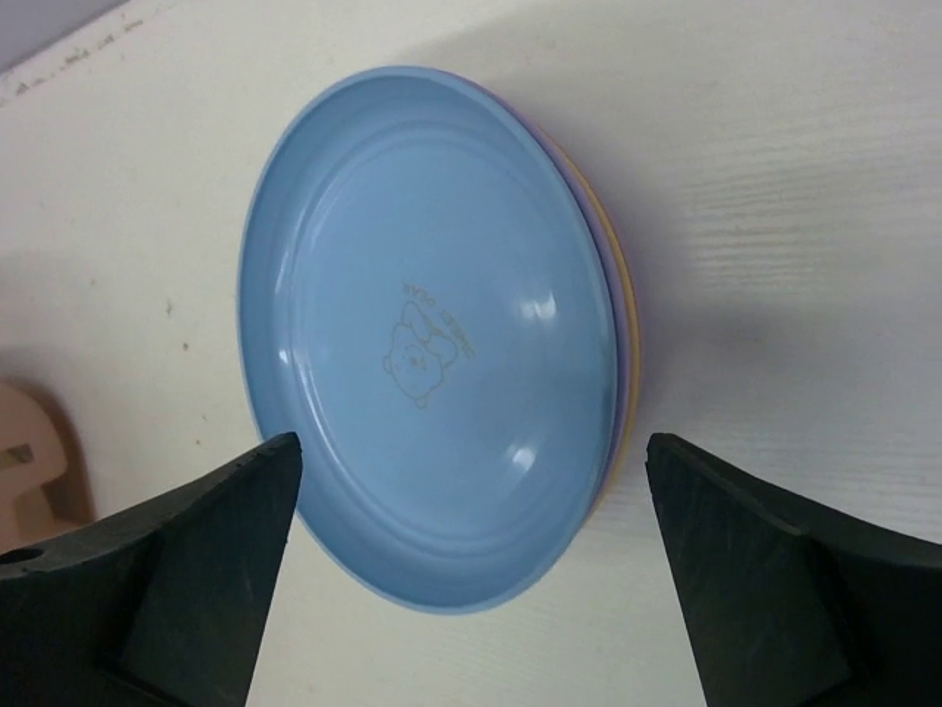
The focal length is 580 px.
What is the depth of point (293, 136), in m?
0.226
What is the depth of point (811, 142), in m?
0.180
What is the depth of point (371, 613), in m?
0.320
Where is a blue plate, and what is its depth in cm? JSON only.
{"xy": [427, 324], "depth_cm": 23.6}
